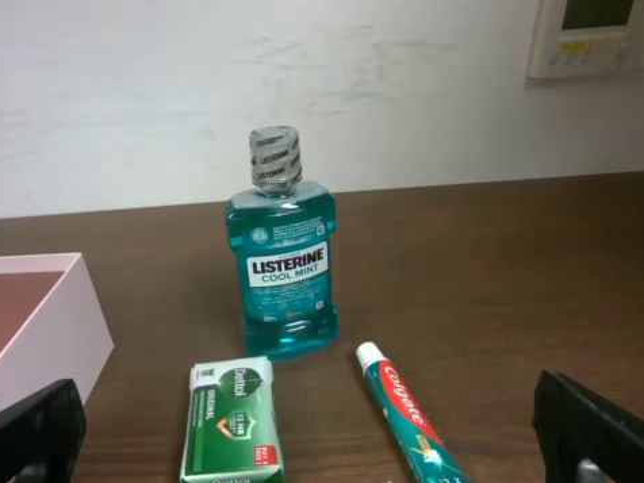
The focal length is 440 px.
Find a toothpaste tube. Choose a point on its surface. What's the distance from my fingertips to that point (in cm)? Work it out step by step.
Where the fingertips would meet: pixel (291, 403), depth: about 9.5 cm
Toothpaste tube: pixel (426, 467), depth: about 24.6 cm
Ahead = object depth - fingertip depth = 24.6 - 9.5 = 15.1 cm
Right of the fingertips: about 7.6 cm
Down from the fingertips: about 9.2 cm
Distance = sqrt(ahead^2 + right^2 + down^2) = sqrt(15.1^2 + 7.6^2 + 9.2^2) = 19.2 cm
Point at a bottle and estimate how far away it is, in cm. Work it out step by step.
Location: (279, 215)
Edges: (231, 247), (331, 236)
Size in the image = sqrt((331 - 231)^2 + (247 - 236)^2) = 101 px
Physical size: about 6.9 cm
Depth = focal length * physical size / size in the image = 440 * 6.9 / 101 = 30.1 cm
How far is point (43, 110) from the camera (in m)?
0.564
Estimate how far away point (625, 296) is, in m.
0.389
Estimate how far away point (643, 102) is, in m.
0.589
